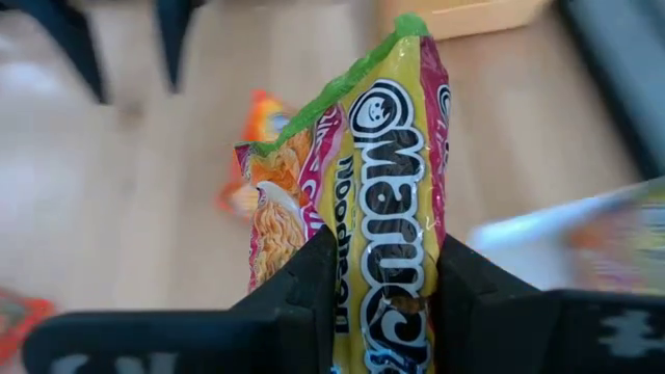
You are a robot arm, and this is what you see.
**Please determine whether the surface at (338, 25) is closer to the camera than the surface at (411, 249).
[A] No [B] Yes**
[A]

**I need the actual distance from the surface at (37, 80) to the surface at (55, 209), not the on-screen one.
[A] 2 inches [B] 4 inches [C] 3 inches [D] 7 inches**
[D]

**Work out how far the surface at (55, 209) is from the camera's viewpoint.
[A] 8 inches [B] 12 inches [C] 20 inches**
[B]

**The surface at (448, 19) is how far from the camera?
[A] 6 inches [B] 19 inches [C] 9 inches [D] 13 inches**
[D]

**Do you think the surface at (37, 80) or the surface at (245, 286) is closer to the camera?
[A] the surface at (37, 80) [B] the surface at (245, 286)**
[B]

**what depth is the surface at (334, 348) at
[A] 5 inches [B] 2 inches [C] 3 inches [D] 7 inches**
[C]

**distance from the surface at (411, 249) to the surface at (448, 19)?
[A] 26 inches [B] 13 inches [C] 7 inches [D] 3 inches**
[B]

